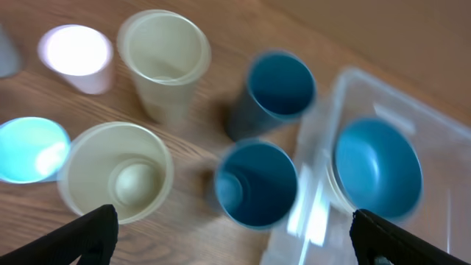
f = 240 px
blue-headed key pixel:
no blue-headed key visible
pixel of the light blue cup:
(26,148)
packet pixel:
not in view
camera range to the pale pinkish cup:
32.9 centimeters
